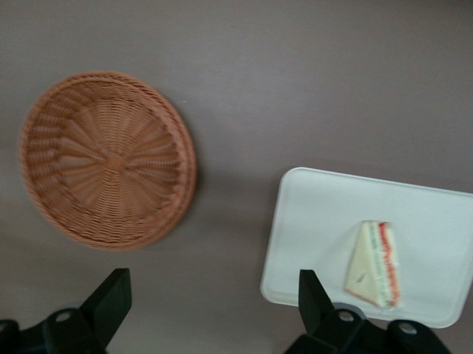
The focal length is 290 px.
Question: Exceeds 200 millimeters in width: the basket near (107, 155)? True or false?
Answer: True.

